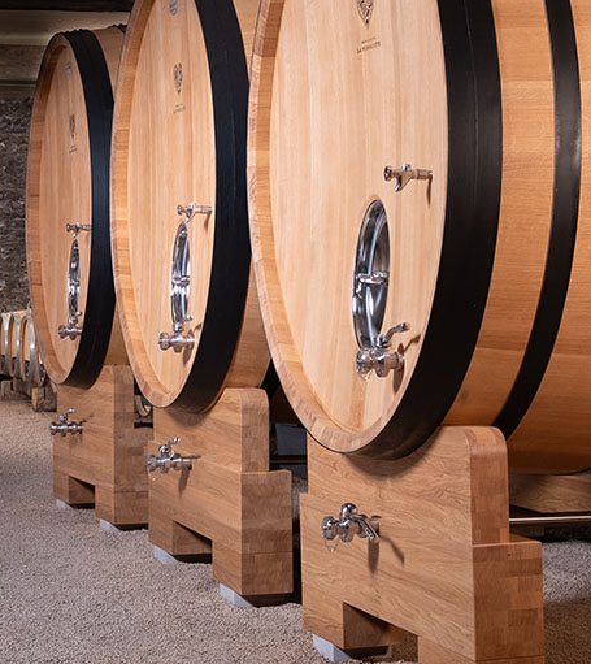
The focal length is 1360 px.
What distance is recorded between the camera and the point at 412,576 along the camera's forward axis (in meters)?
2.39

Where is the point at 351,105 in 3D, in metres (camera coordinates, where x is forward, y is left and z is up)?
(2.55, -0.11, 0.43)

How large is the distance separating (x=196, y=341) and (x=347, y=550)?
91cm

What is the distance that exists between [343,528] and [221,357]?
2.84ft

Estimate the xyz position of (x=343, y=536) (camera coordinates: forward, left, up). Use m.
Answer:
(2.56, -0.09, -0.38)

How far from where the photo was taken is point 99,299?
14.1ft

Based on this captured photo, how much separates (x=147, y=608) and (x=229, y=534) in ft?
0.88

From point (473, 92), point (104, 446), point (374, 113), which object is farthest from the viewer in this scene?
point (104, 446)

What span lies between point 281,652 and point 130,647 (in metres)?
0.31

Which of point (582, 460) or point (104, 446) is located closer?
point (582, 460)

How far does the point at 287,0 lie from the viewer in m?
2.88

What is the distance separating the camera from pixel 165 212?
12.4 feet

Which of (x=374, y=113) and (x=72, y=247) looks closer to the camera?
(x=374, y=113)

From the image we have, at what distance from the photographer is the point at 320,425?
8.43 ft

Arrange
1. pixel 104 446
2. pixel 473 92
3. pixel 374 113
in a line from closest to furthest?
pixel 473 92 → pixel 374 113 → pixel 104 446

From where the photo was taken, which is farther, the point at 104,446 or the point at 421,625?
the point at 104,446

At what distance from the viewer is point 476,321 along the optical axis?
2112mm

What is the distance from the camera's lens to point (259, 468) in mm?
3287

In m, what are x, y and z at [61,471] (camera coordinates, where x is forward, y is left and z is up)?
(4.69, 0.80, -0.48)

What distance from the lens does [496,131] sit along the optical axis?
80.9 inches

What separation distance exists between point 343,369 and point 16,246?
9142 mm

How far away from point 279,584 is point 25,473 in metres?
2.54

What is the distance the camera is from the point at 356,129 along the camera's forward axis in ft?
8.28
